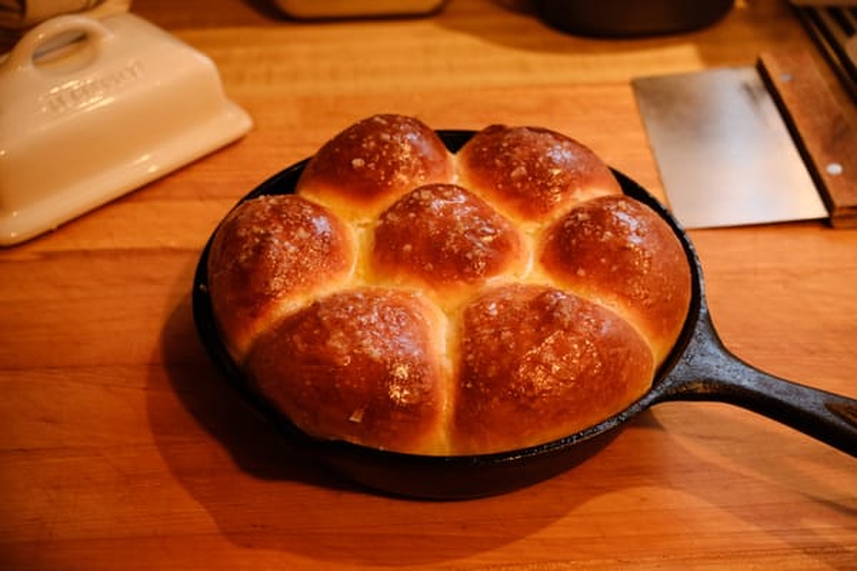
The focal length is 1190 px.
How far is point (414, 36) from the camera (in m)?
0.775
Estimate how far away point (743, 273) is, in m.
0.605
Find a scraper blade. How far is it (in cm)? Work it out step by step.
Location: (724, 150)
Edges: (643, 77), (813, 219)
Apparent span = √((813 - 643)² + (219 - 77)²) = 222 px
Physical span ≈ 12.4 cm
Depth = focal length × physical span / apparent span = 1190 × 12.4 / 222 = 66.5 cm
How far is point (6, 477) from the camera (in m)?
0.521
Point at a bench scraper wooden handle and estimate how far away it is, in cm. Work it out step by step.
Location: (816, 130)
Edges: (783, 53), (856, 226)
Apparent span = √((856 - 783)² + (226 - 53)²) = 188 px
Physical span ≈ 10.5 cm
Depth = focal length × physical span / apparent span = 1190 × 10.5 / 188 = 66.5 cm
